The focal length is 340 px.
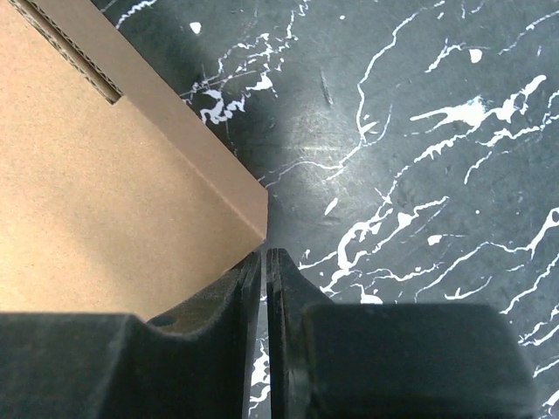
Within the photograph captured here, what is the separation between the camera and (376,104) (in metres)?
0.160

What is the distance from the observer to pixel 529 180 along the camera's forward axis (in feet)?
0.573

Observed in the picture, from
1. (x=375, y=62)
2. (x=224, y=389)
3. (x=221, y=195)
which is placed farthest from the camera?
(x=375, y=62)

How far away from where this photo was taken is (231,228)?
0.115 m

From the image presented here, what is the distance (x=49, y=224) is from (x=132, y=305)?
37 mm

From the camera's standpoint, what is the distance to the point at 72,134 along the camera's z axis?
0.322 ft

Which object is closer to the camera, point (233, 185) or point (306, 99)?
point (233, 185)

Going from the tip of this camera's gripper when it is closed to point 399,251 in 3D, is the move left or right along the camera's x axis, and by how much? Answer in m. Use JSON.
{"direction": "right", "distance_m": 0.072}

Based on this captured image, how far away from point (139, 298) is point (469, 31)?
0.176 metres

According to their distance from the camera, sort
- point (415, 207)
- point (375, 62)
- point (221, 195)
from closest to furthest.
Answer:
1. point (221, 195)
2. point (375, 62)
3. point (415, 207)

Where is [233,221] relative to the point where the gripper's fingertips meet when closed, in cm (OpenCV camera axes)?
(-0.7, -1.4, -3.5)

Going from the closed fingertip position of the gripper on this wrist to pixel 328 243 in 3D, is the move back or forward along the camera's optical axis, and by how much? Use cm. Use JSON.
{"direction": "forward", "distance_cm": 3.1}

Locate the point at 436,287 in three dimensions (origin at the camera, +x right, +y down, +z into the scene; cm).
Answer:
(8.8, 4.2, 19.2)

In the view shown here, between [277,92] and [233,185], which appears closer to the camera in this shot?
[233,185]

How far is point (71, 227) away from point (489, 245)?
0.196 metres

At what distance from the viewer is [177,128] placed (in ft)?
0.392

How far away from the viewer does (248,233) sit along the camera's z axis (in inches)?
4.60

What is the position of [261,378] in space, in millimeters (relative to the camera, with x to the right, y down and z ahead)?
(-11, 100, 206)

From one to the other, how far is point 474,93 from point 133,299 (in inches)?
6.76

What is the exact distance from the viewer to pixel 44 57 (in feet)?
0.299

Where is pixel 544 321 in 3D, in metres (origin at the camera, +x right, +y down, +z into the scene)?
(0.157, 0.065, 0.202)

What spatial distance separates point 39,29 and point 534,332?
10.71 inches

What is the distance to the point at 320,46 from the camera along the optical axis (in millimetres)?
151

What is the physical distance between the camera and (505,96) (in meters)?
0.161

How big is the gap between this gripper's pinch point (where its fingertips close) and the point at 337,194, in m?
0.051

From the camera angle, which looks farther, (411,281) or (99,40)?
(411,281)

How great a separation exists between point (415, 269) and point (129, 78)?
0.163 meters
